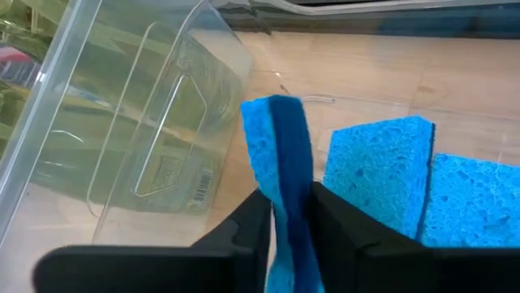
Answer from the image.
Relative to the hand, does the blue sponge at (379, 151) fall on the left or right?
right
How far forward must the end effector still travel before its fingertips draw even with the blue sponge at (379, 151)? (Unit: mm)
30 mm
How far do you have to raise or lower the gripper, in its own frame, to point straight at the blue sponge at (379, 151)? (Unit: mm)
up by 6 mm
